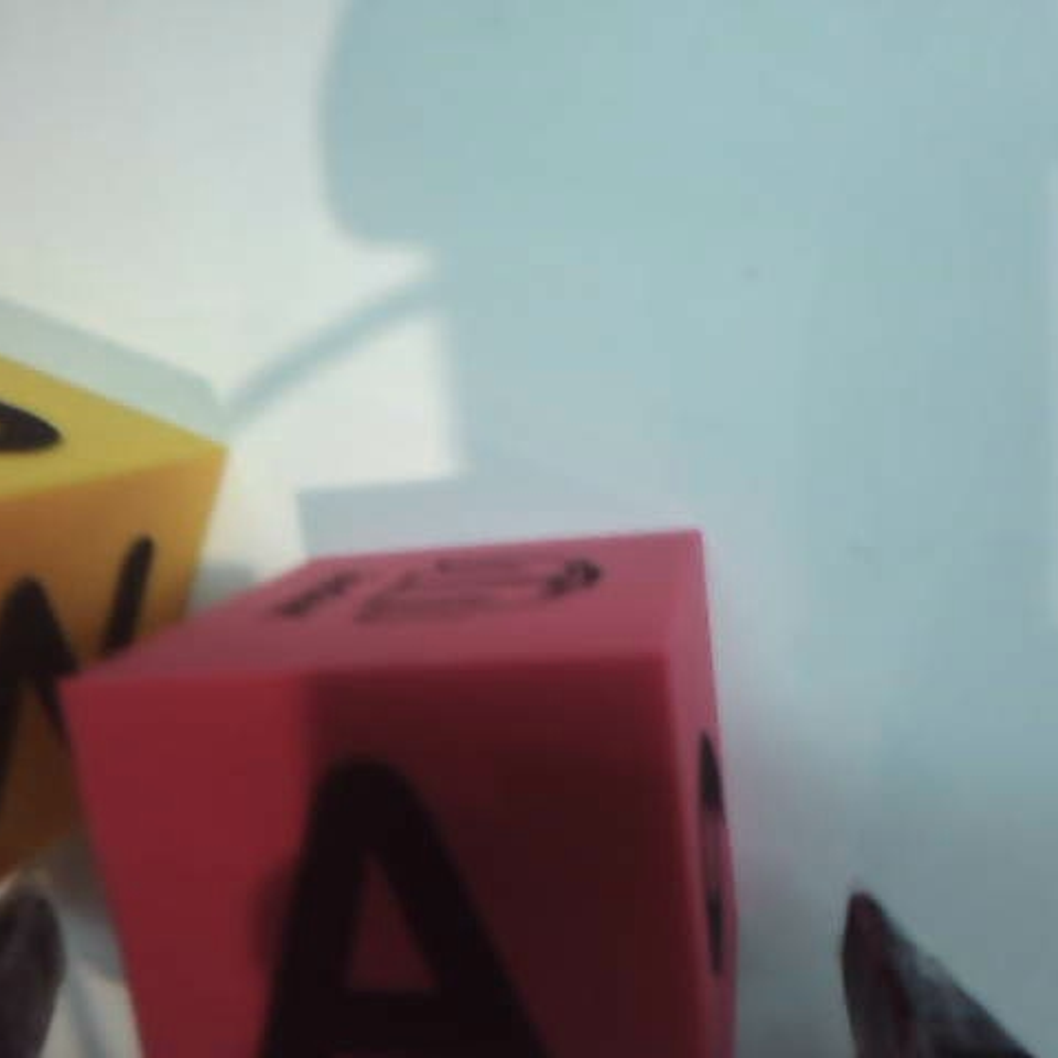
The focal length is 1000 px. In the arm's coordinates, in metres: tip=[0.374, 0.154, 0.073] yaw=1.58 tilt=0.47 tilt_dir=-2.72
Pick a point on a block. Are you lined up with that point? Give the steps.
Block: pixel (404, 794)
Spot straight below the gripper: (448, 915)
Offset right in the image ≈ 0.001 m
Offset up in the image ≈ 0.017 m
Image right, in the arm's axes = (cos(yaw), sin(yaw)) = (cos(1.58), sin(1.58)) = (-0.009, 1.000)
Image up, in the arm's axes = (-sin(yaw), cos(yaw)) = (-1.000, -0.009)
Move = offset right × image right + offset up × image up = 0.001 × (-0.009, 1.000) + 0.017 × (-1.000, -0.009) = (-0.017, 0.001) m
New position = tip + move = (0.374, 0.154) + (-0.017, 0.001) = (0.357, 0.155) m
Distance to move = √((-0.017)² + 0.001²) = 0.017 m
Lined up (within 0.02 m)? 0.017 < 0.02, so yes
